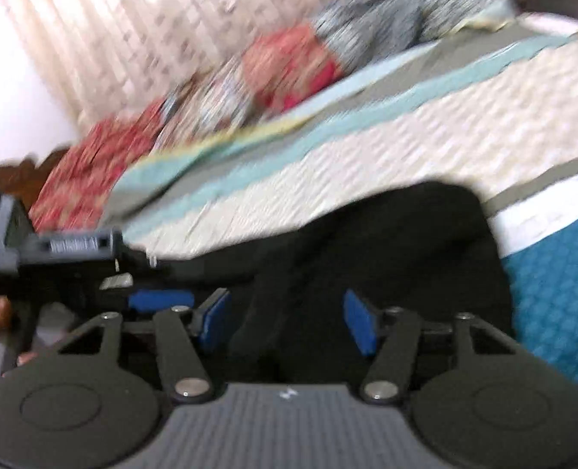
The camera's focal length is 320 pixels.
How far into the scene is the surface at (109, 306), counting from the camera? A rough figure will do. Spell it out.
twenty-five centimetres
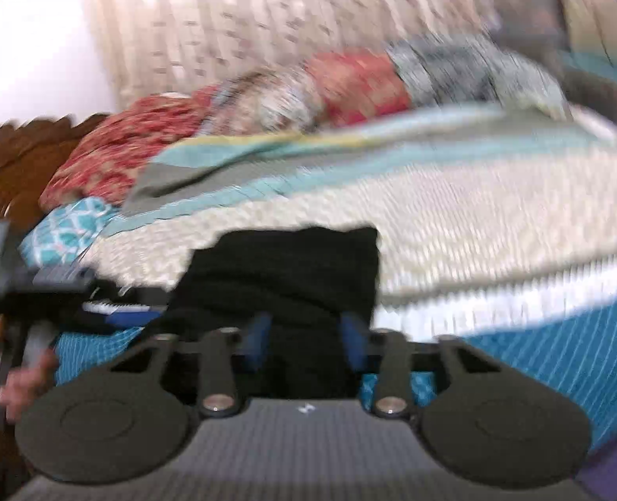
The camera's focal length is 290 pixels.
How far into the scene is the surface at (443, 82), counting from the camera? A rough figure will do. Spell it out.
sixty-five centimetres
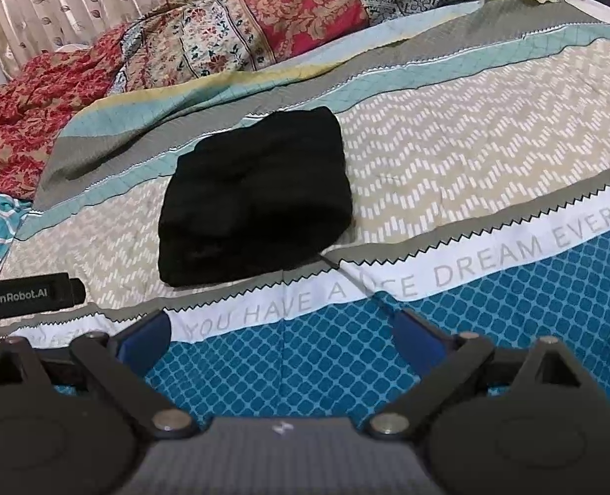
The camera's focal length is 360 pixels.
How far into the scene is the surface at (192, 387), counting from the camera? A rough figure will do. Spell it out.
twenty-nine centimetres
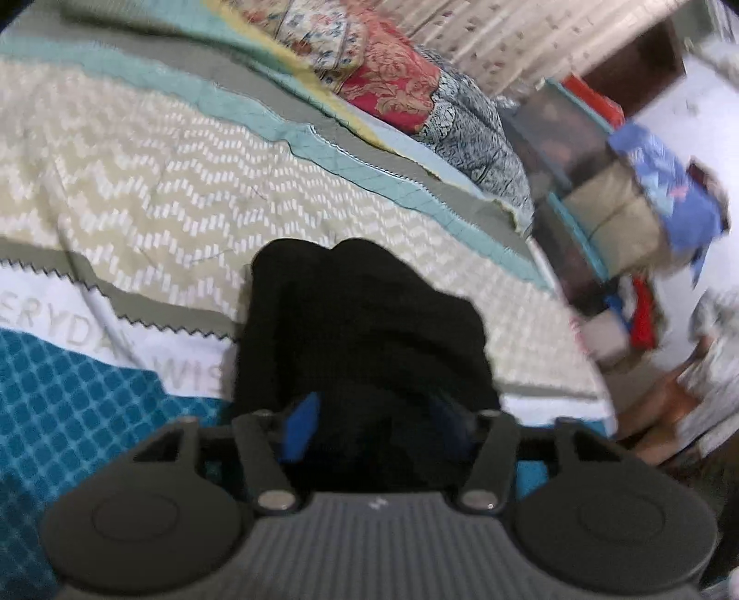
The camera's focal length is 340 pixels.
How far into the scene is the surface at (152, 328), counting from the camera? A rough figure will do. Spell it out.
seventeen centimetres
